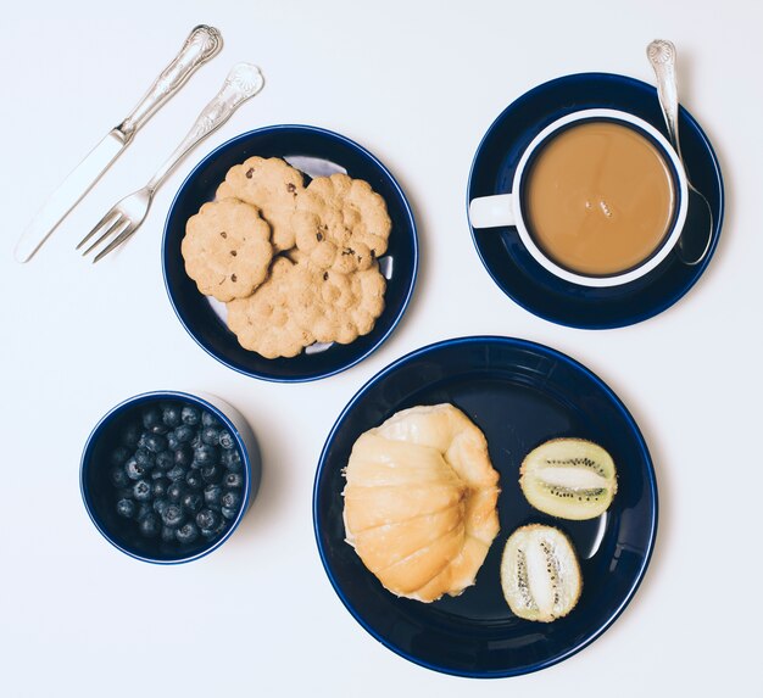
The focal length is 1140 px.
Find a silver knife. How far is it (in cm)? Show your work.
Location: (118, 139)
Endpoints: (16, 258), (216, 29)
Size in pixels = sqrt((216 - 16)^2 + (258 - 29)^2) = 304 px
Physical size: about 19.1 cm
Depth = focal length * physical size / size in pixels = 1140 * 19.1 / 304 = 71.6 cm
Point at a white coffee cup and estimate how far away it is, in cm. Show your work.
Location: (516, 216)
Endpoints: (469, 218), (686, 186)
Size in pixels = sqrt((686 - 469)^2 + (218 - 186)^2) = 219 px
Physical size: about 12.5 cm
Depth = focal length * physical size / size in pixels = 1140 * 12.5 / 219 = 65.1 cm
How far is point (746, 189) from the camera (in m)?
0.698
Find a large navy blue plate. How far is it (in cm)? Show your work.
Location: (511, 430)
Endpoints: (474, 676), (521, 340)
Size in pixels = sqrt((521 - 474)^2 + (676 - 340)^2) = 339 px
Physical size: about 20.6 cm
Depth = focal length * physical size / size in pixels = 1140 * 20.6 / 339 = 69.3 cm
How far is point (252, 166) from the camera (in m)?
0.684
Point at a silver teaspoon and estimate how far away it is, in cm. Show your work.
Location: (697, 200)
Endpoints: (658, 39), (700, 261)
Size in pixels = sqrt((700 - 658)^2 + (261 - 39)^2) = 226 px
Physical size: about 13.2 cm
Depth = focal length * physical size / size in pixels = 1140 * 13.2 / 226 = 66.6 cm
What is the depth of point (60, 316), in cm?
73.2
